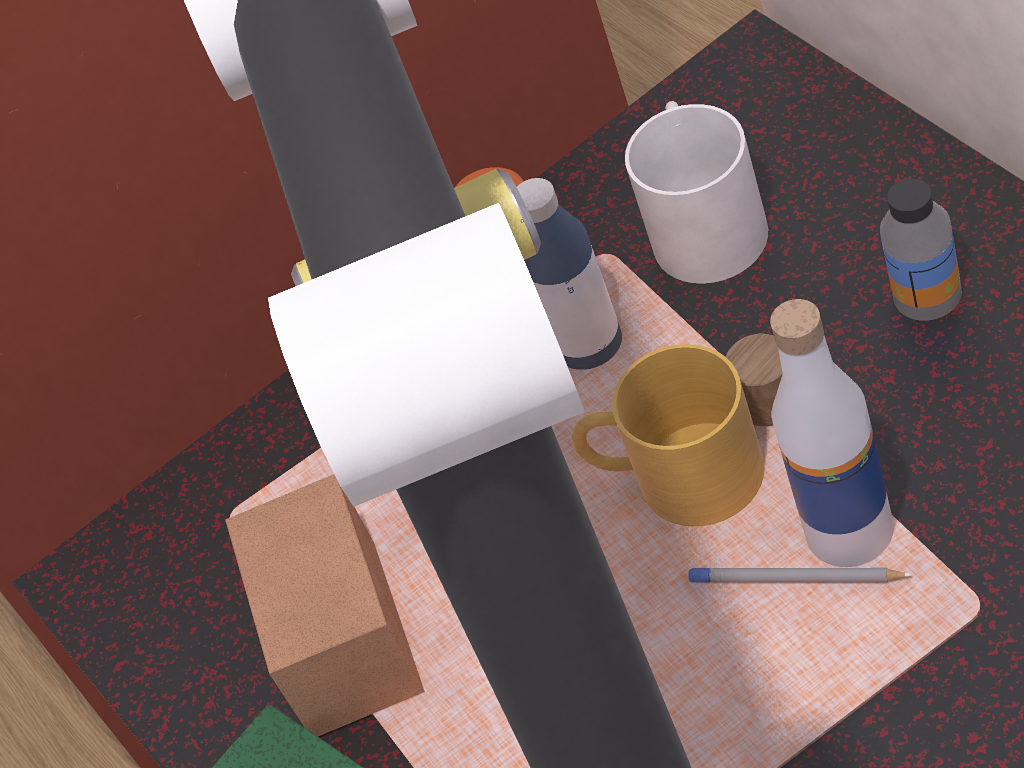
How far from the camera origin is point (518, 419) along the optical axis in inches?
34.29

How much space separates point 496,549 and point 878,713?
0.62 meters

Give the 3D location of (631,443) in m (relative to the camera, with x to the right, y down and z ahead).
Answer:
(0.080, 0.040, 1.547)

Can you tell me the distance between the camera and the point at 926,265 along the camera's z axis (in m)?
1.61

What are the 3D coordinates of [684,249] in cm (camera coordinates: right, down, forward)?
(12.8, -10.0, 170.7)

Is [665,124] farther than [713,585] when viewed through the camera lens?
Yes

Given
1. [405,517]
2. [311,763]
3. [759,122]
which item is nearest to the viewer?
[311,763]

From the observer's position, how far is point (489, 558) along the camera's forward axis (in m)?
0.92

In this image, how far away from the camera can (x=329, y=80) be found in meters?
0.98

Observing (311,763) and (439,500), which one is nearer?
(439,500)

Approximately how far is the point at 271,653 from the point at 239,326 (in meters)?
0.68

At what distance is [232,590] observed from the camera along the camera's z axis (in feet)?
5.49

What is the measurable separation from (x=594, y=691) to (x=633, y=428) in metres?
0.63

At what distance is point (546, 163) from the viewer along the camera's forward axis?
7.495 feet

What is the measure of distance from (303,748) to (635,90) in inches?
65.02

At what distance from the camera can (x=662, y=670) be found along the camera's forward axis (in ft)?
5.04

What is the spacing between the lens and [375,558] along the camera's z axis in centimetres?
162.0
